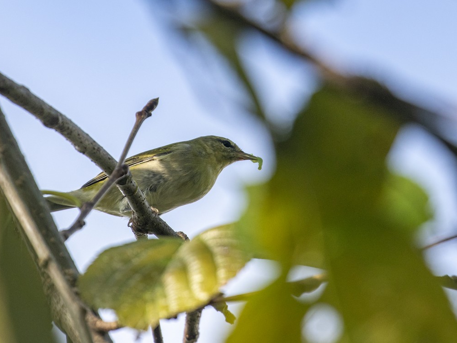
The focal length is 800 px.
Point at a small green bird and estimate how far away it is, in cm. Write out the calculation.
Pixel: (164, 175)
Opposite edges: (52, 209), (257, 157)
Apparent span = sqrt((257 - 52)^2 + (209 - 157)^2) = 211 px
Actual span ≈ 11.0 cm
Distance from the camera = focal length * actual span / apparent span = 800 * 11.0 / 211 = 41.7 cm
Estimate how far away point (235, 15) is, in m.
0.166
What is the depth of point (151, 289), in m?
0.185
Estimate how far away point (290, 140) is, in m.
0.168
